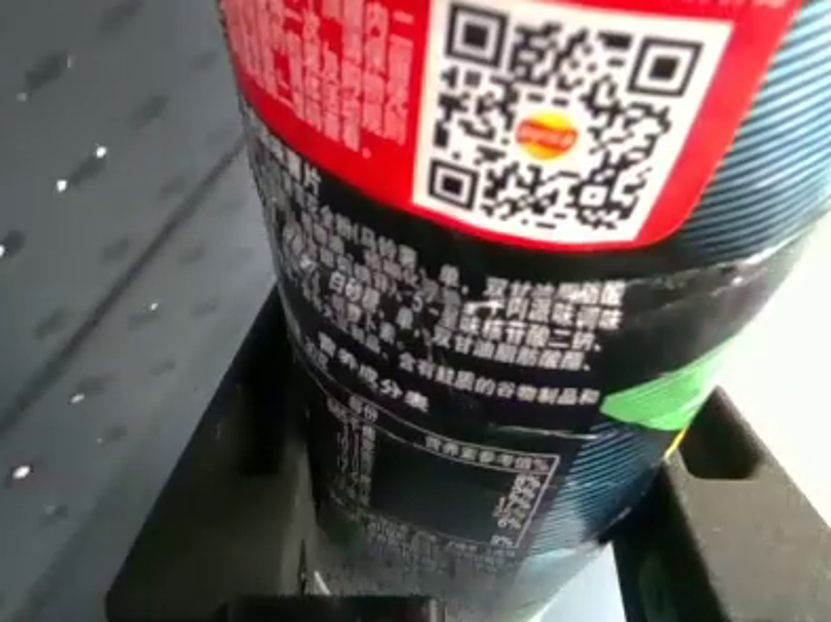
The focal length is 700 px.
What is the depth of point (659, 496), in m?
0.08
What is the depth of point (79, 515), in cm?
18.6
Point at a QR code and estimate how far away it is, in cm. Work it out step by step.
Position in the image: (568, 85)
Endpoints: (423, 99), (684, 138)
Size in the image = sqrt((684 - 423)^2 + (138 - 99)^2) = 264 px
Actual size: about 1.6 cm
Distance from the camera = focal length * actual size / size in the image = 700 * 1.6 / 264 = 4.2 cm
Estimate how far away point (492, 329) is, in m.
0.06
